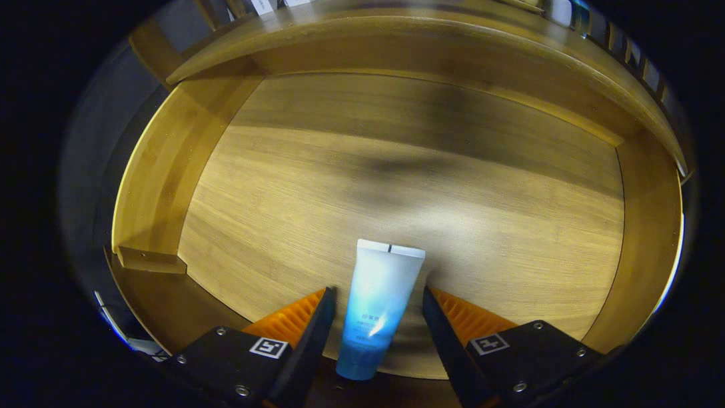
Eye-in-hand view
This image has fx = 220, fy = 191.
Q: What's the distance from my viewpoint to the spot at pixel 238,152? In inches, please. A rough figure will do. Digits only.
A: 8
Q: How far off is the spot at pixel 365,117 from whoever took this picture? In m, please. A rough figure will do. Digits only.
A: 0.18
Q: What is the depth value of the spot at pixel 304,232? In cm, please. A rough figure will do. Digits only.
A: 16
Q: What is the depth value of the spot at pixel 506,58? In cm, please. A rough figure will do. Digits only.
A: 11
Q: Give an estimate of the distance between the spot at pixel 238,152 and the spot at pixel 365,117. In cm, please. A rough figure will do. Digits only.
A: 14
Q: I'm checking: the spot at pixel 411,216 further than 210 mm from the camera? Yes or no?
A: No.
